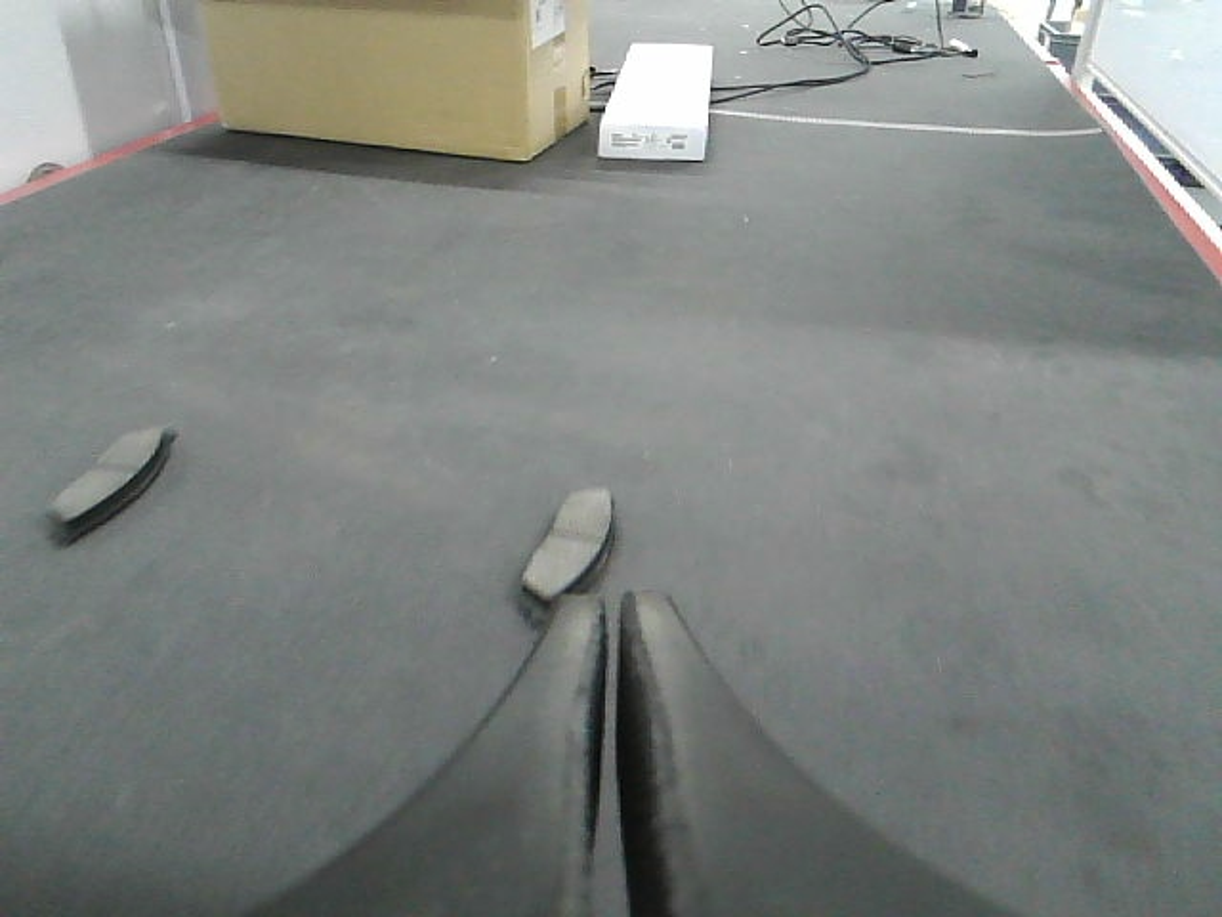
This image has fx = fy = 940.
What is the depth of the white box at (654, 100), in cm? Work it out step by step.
Actual span ≈ 13.4 cm
Opposite edges: (610, 99), (707, 103)
Span in the image = sqrt((707 - 610)^2 + (103 - 99)^2) = 97 px
Distance from the camera = focal length * actual span / span in the image = 940 * 13.4 / 97 = 129.9 cm
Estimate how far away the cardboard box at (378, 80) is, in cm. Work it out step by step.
Actual span ≈ 49.8 cm
Opposite edges: (216, 80), (587, 80)
Span in the image = 587 - 216 = 371 px
Distance from the camera = focal length * actual span / span in the image = 940 * 49.8 / 371 = 126.2 cm
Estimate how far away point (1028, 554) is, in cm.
54.0
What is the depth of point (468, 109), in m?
1.191
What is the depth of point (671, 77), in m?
1.432
